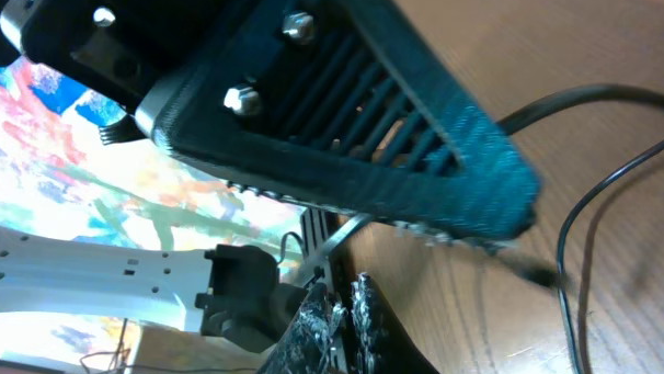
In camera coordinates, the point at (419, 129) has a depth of 7.3 centimetres.
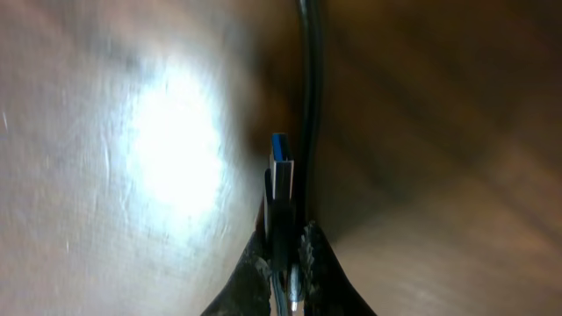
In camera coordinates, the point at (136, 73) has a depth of 7.3 centimetres.
